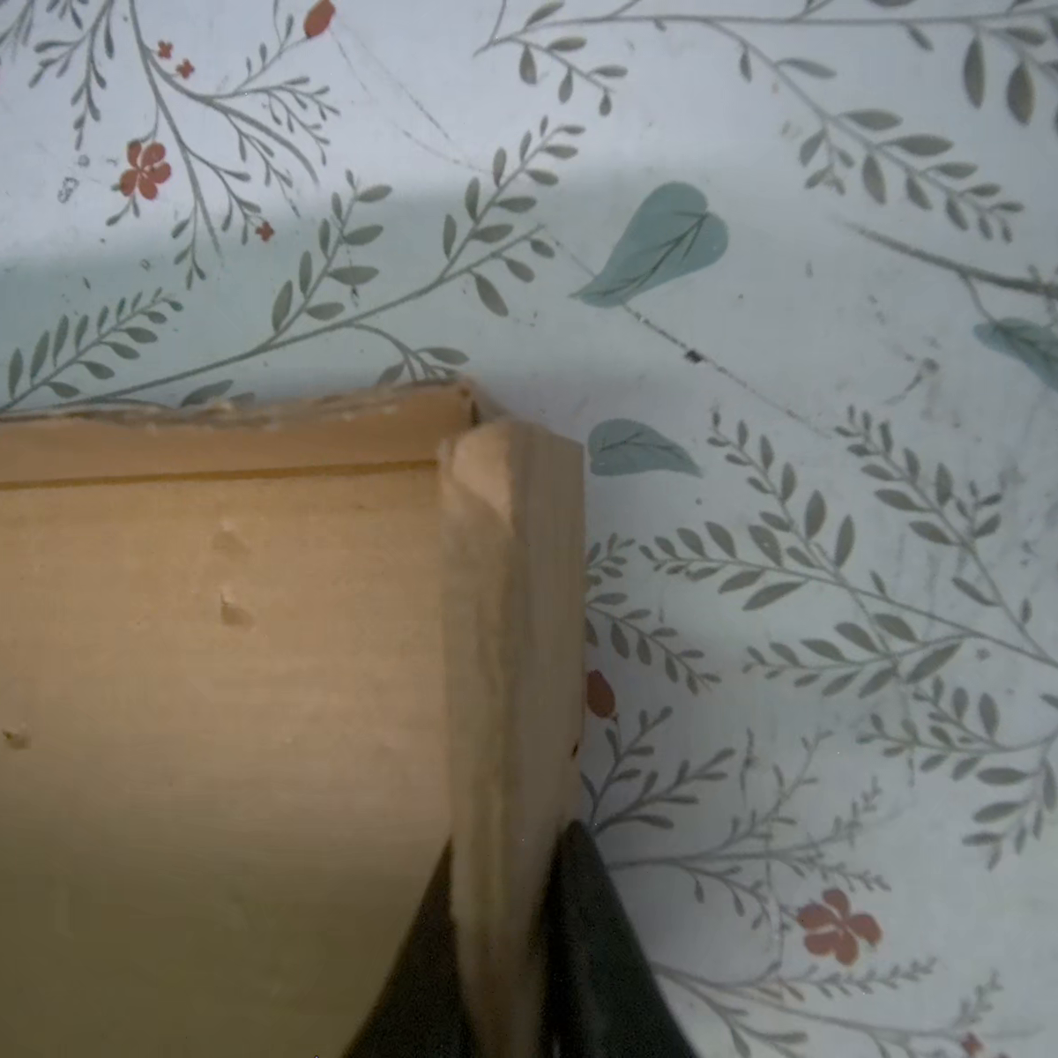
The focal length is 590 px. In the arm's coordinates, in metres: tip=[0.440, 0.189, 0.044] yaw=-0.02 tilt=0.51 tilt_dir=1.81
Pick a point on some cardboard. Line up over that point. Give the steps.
Cardboard: pixel (132, 677)
Spot straight below the gripper: (514, 854)
Offset right in the picture ~ -0.093 m
Offset up in the picture ~ 0.016 m
Picture right, in the arm's axes = (cos(yaw), sin(yaw)) = (cos(-0.02), sin(-0.02)) = (1.000, -0.020)
Picture up, in the arm's axes = (-sin(yaw), cos(yaw)) = (0.020, 1.000)
Move = offset right * picture right + offset up * picture up = -0.093 * (1.000, -0.020) + 0.016 * (0.020, 1.000) = (-0.093, 0.018) m
Goal = tip + move = (0.440, 0.189) + (-0.093, 0.018) = (0.347, 0.207) m
Distance to move = sqrt((-0.093)**2 + 0.018**2) = 0.095 m
Lined up before moving (within 0.02 m)? 0.095 >= 0.02, so no
